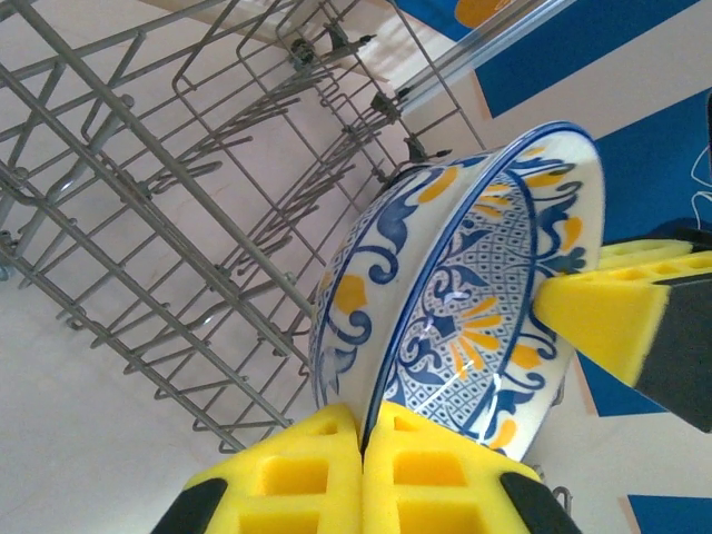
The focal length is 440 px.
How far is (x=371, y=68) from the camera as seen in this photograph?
75.1 cm

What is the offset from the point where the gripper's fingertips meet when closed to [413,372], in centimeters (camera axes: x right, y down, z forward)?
(1.9, 0.4, 6.7)

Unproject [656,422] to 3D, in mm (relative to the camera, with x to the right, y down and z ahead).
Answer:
(450, 234, 649)

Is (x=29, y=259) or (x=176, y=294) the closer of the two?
(x=29, y=259)

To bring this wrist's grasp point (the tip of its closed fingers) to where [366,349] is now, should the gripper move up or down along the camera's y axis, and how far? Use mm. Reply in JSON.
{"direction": "up", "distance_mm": 19}

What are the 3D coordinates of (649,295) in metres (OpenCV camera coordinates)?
(0.092, 0.009, 0.136)

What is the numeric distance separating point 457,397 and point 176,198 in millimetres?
348

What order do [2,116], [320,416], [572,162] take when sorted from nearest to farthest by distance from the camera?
1. [320,416]
2. [572,162]
3. [2,116]

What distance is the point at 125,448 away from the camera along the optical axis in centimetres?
33.1

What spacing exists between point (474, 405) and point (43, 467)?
30.1 centimetres

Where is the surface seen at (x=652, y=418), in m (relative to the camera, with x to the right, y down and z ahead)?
(0.446, 0.230, 0.652)

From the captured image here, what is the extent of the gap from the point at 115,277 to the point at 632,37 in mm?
730

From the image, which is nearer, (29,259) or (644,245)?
(644,245)

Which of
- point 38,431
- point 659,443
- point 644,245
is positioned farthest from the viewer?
point 659,443

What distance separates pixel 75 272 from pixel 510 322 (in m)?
0.327

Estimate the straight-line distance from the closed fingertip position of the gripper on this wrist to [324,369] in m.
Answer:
0.016

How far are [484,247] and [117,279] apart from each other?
12.34 inches

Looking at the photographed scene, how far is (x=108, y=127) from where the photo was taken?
16.2 centimetres

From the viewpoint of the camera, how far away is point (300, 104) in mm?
560

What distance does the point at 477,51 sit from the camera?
739mm

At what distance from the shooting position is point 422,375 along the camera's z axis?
0.162 meters

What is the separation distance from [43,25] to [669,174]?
0.717 meters

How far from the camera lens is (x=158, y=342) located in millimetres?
364

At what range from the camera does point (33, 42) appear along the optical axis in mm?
373

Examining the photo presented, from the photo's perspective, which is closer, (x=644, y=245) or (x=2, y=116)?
(x=644, y=245)

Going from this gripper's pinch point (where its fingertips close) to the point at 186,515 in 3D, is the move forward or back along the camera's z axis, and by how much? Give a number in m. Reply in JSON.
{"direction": "back", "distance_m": 0.038}

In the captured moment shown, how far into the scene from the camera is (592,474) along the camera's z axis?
716 millimetres
